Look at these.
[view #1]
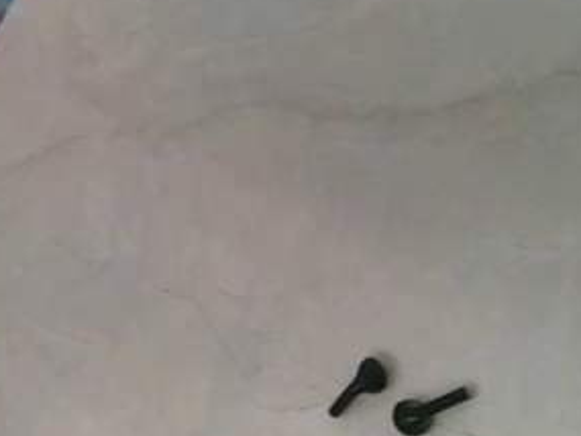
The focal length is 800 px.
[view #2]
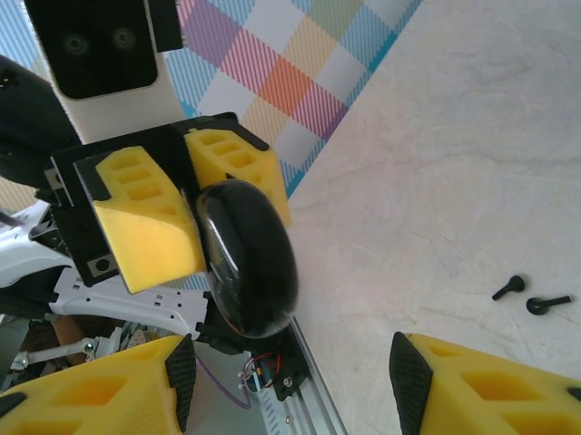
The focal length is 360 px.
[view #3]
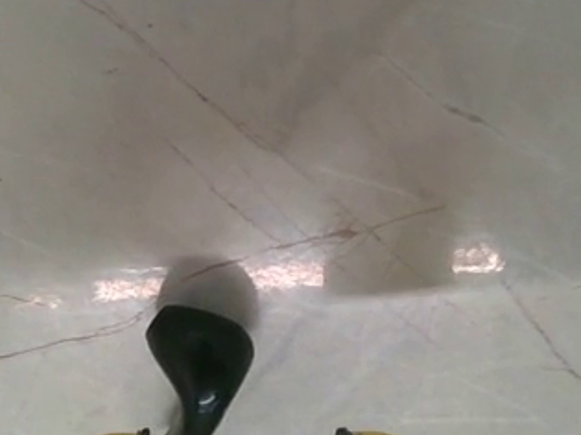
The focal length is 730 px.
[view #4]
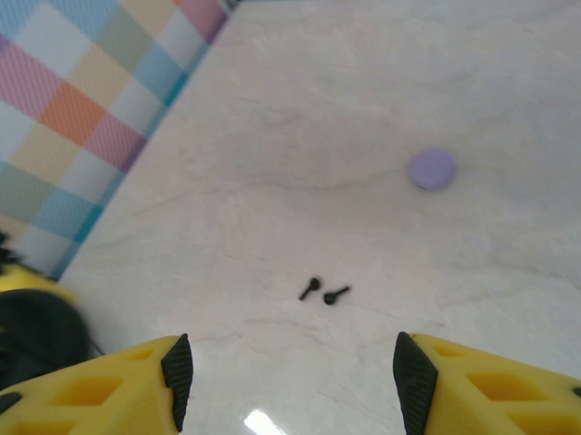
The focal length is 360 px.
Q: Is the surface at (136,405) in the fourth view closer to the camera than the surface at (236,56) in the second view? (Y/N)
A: Y
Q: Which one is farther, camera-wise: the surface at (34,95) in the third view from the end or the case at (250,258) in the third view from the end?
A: the surface at (34,95) in the third view from the end
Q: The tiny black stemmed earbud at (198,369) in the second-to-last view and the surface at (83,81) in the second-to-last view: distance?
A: about 4.5 centimetres
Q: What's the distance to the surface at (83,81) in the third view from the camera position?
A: about 9.6 centimetres
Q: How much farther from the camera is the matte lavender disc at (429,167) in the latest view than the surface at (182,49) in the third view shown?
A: 31.8 centimetres
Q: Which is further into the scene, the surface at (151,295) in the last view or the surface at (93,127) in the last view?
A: the surface at (93,127) in the last view
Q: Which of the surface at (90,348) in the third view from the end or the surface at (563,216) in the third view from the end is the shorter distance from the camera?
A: the surface at (563,216) in the third view from the end
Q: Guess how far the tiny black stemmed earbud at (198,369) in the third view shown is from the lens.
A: about 10.7 centimetres
